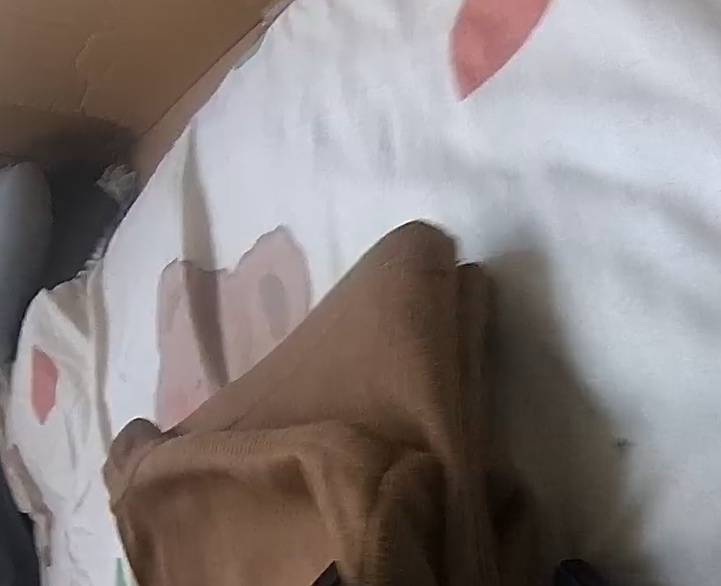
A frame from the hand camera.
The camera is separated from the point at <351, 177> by 0.229 m.
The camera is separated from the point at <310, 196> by 0.251 m.
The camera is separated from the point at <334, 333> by 0.153 m.
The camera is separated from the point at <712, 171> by 0.124 m.
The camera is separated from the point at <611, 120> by 0.150 m.
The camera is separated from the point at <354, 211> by 0.223 m.
